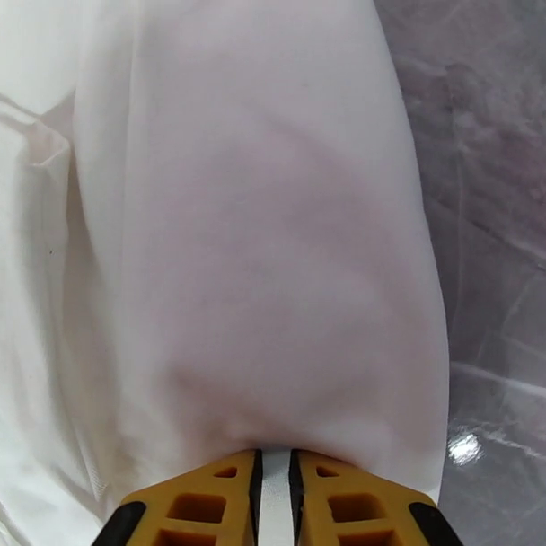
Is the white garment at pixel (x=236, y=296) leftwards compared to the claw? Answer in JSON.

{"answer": true}

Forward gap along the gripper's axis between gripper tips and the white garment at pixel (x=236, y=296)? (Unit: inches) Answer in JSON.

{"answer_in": 0.6}

